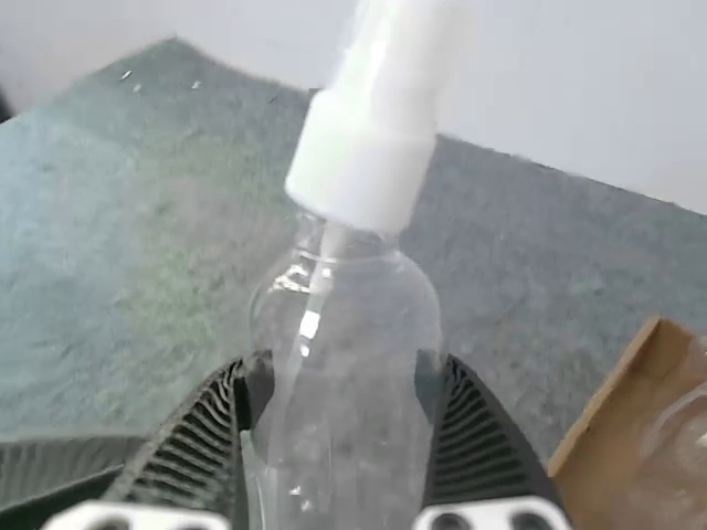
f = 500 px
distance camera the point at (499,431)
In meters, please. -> about 0.096 meters
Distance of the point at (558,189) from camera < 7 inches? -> no
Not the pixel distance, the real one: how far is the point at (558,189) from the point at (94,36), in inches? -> about 22.5 inches
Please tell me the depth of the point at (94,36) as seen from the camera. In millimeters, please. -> about 620 millimeters
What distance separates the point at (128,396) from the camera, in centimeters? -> about 30.7 centimeters
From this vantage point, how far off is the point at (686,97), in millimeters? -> about 352 millimeters
